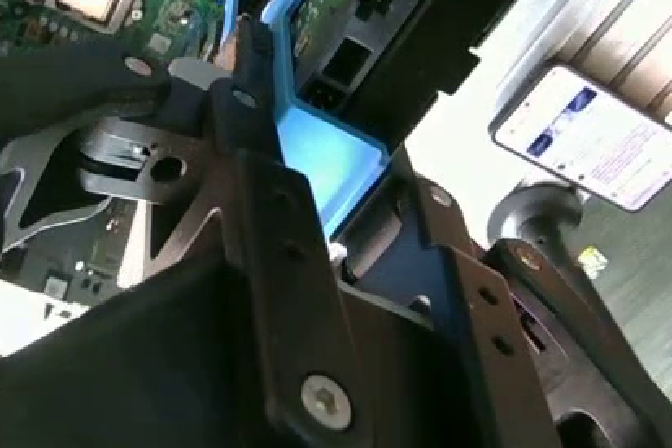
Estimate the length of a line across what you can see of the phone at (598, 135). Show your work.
Physical size: about 7.6 cm
Edge pixels: (571, 183), (619, 100)
Size in the image = sqrt((619 - 571)^2 + (183 - 100)^2) = 96 px
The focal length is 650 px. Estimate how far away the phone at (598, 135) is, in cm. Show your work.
Depth = focal length * physical size / size in the image = 650 * 7.6 / 96 = 51.5 cm
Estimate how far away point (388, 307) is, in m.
0.092
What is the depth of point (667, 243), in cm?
168.1
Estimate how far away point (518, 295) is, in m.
0.109
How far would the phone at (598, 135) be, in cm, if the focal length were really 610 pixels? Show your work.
Depth = focal length * physical size / size in the image = 610 * 7.6 / 96 = 48.3 cm
